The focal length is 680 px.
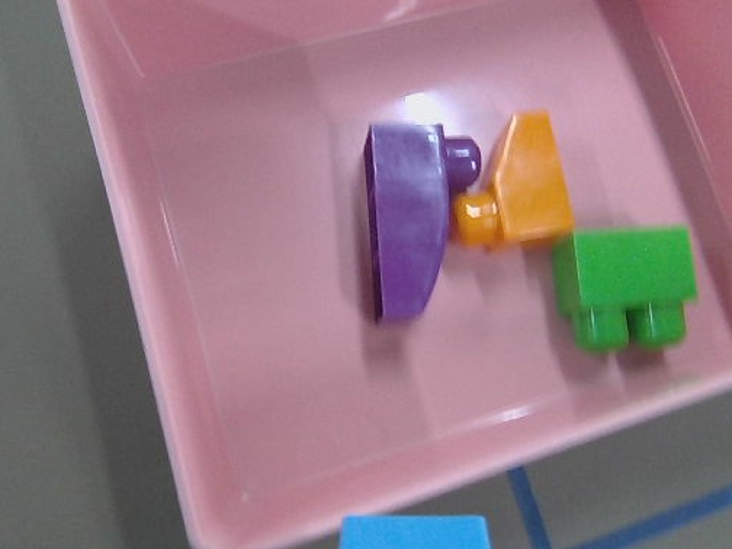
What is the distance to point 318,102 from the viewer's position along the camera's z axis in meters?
0.366

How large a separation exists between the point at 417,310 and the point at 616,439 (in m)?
0.128

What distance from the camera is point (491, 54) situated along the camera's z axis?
1.279 feet

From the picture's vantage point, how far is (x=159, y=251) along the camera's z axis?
0.297 meters

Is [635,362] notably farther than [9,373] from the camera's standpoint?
Yes

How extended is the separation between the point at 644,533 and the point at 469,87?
25.3 cm

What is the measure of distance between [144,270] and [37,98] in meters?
0.158

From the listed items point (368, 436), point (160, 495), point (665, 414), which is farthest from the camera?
point (665, 414)

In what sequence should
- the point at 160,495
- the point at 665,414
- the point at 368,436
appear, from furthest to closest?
the point at 665,414 → the point at 368,436 → the point at 160,495

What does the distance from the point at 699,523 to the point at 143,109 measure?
13.98 inches

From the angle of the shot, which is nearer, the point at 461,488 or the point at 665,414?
the point at 461,488

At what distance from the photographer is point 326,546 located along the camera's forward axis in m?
0.309

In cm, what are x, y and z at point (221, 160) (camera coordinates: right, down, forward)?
(-7.4, -5.9, 35.1)

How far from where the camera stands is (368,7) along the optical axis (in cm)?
36.5

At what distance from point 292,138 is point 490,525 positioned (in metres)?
0.220

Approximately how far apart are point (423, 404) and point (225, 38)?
210mm

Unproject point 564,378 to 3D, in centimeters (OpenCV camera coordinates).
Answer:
(10.2, 5.4, 34.7)

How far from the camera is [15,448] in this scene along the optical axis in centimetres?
30.1

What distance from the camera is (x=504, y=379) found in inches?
13.47

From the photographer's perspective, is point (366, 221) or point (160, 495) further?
point (366, 221)

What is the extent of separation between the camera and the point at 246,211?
1.137ft

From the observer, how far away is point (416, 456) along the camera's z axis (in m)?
0.316

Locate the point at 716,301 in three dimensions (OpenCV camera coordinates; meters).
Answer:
(0.192, 0.015, 0.369)
